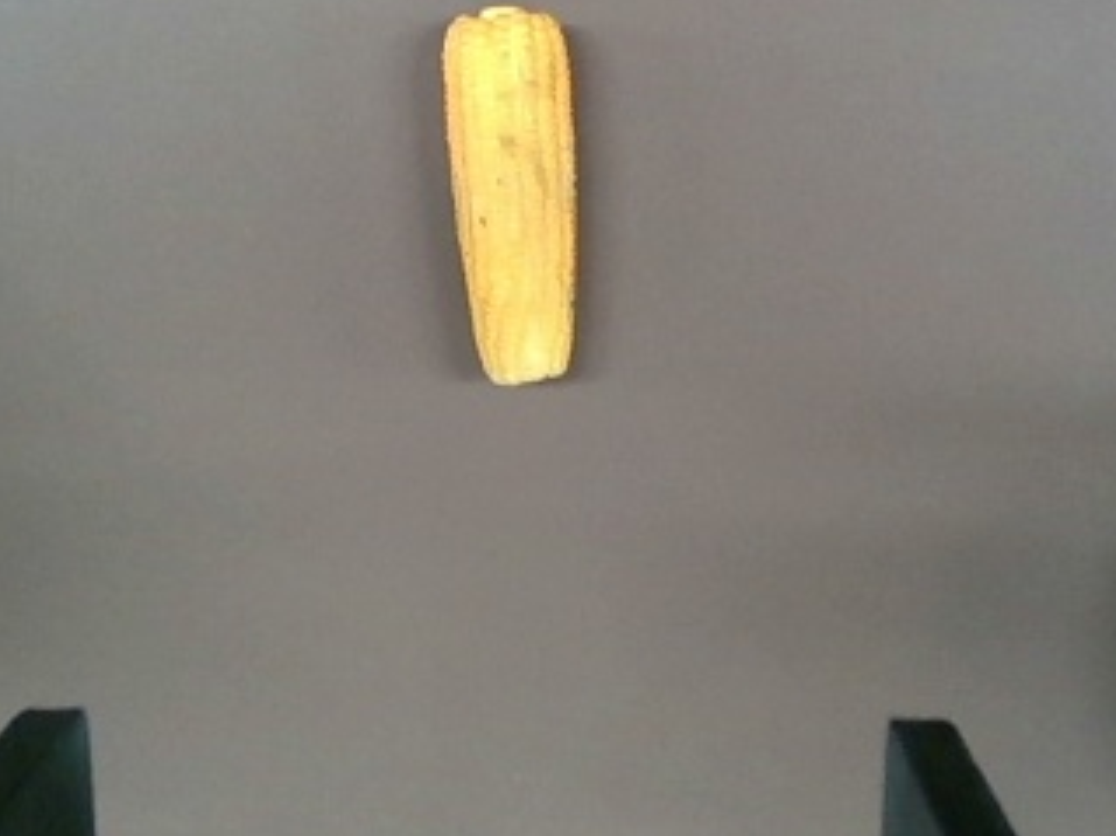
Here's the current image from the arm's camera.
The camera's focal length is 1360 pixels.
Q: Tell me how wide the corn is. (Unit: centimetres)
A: Edge to edge, the corn spans 4.8 centimeters.
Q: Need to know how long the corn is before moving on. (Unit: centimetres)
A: The maximum extent of the corn is roughly 15.2 centimeters.
